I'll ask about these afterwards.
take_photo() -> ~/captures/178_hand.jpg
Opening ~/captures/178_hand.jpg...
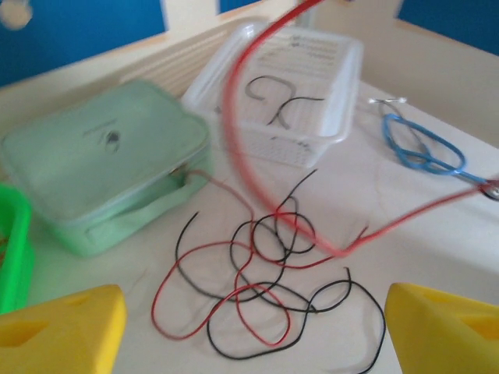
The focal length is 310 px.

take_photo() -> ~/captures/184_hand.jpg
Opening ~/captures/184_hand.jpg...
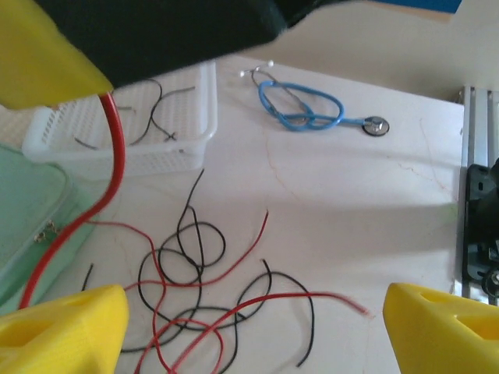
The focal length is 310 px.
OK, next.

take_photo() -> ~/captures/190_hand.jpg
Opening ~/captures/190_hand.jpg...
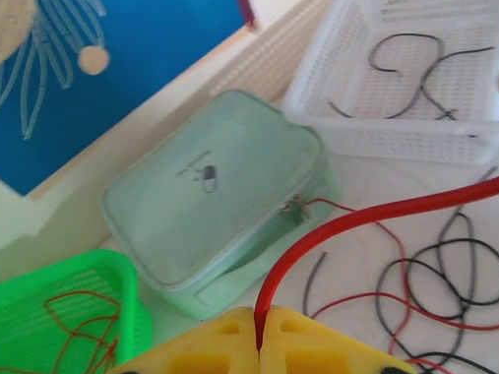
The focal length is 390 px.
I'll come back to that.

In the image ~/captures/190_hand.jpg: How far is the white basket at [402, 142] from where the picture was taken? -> 43 centimeters
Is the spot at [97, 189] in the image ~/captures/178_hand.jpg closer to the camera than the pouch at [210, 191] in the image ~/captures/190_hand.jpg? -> yes
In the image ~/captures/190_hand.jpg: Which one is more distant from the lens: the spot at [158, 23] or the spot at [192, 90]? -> the spot at [192, 90]
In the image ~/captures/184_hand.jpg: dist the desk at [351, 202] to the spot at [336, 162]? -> 8 centimeters
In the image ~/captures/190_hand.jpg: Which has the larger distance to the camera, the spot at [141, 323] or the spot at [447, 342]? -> the spot at [141, 323]
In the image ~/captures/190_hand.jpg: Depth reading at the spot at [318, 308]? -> 41 centimeters
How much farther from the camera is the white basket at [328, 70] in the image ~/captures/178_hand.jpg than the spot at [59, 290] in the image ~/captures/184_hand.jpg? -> 28 centimeters
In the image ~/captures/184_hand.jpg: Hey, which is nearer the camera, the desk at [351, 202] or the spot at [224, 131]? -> the desk at [351, 202]
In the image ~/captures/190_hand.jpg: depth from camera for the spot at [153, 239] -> 44 centimeters
